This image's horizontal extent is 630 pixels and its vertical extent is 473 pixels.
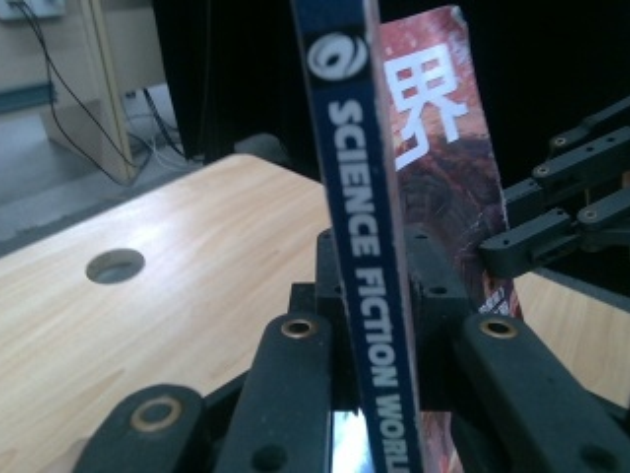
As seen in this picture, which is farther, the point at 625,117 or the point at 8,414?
the point at 8,414

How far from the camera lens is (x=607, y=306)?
390 mm

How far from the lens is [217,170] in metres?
0.548

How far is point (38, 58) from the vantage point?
3.998 ft

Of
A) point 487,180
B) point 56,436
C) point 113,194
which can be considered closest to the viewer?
point 487,180

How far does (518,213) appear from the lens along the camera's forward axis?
0.210 metres

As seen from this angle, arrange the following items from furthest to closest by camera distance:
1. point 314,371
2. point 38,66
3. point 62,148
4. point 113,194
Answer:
point 62,148, point 113,194, point 38,66, point 314,371

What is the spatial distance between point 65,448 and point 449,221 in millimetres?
260

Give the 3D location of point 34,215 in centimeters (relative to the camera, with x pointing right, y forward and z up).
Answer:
(-92.0, 141.6, 6.8)

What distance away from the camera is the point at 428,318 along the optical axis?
0.259ft

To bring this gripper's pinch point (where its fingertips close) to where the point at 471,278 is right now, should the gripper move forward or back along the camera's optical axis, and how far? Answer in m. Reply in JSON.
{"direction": "forward", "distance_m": 0.082}

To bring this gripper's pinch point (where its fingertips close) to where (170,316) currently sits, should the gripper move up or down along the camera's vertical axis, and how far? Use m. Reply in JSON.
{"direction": "down", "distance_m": 0.058}

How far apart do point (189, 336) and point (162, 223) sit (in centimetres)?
15.8

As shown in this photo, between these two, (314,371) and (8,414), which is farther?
(8,414)

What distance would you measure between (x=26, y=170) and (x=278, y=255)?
64.21 inches

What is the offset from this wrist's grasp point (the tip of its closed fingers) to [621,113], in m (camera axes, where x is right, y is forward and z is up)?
(0.143, 0.099, 0.069)

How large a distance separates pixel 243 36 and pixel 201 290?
1210 mm

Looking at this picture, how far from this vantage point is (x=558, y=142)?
22.2cm

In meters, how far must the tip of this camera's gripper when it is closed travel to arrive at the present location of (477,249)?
0.102

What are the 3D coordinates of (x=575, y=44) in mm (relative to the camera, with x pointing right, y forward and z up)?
(477, 757, 351)

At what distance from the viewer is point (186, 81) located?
1.357 meters

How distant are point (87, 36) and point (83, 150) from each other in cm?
42.9

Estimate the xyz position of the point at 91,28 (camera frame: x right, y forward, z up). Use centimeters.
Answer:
(-67.5, 129.8, 62.9)

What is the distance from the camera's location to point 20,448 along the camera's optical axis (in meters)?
0.258

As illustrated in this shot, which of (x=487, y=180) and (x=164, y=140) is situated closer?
(x=487, y=180)

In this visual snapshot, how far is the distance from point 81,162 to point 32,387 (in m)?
1.645

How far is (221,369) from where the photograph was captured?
310mm
